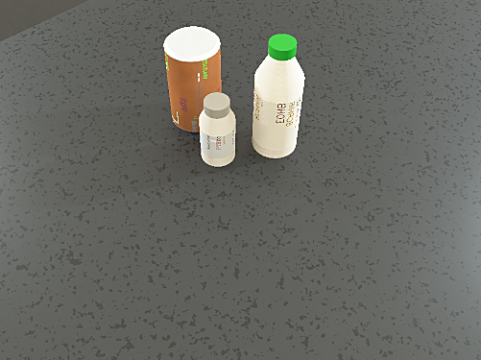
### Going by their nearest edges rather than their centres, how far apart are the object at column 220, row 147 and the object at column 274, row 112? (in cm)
~2.4 cm

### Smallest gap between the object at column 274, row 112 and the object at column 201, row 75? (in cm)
~4.9 cm

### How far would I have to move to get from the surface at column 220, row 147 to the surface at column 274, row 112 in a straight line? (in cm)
~7.6 cm

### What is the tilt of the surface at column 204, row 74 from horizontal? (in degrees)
~90 deg

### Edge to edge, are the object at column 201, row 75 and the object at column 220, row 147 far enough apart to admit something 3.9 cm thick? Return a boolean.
False

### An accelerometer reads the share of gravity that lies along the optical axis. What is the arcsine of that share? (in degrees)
~51 deg

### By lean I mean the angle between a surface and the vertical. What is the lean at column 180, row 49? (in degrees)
~89 deg

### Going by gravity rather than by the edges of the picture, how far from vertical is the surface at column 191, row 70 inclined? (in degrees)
~0 deg

